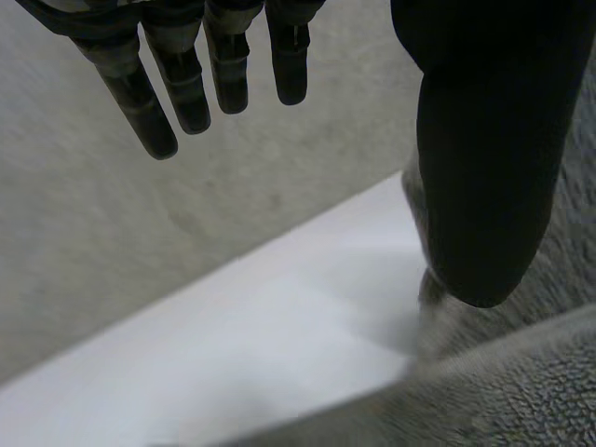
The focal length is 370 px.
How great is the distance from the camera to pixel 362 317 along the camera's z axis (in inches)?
14.89

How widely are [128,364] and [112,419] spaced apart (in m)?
0.102

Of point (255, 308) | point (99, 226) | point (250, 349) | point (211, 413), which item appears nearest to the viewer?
point (211, 413)

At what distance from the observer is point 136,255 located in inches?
23.97

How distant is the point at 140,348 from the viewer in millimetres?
479

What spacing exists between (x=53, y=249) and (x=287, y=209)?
413 millimetres

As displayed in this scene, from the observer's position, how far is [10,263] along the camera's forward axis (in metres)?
0.518

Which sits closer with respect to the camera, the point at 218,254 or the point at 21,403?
the point at 21,403

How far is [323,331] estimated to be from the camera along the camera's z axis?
14.82 inches

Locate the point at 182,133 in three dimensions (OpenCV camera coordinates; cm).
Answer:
(-20.3, -16.2, 63.4)

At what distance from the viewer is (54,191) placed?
0.539 meters

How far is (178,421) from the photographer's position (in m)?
0.317

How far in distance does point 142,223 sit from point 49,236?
0.434 ft

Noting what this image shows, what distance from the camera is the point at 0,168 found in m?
0.504

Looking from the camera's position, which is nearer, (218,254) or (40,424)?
(40,424)

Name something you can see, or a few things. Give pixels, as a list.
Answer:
- towel [521, 392]

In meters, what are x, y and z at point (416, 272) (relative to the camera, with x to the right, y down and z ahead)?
(0.139, 0.054, 0.432)

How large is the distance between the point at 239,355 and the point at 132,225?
0.333 metres
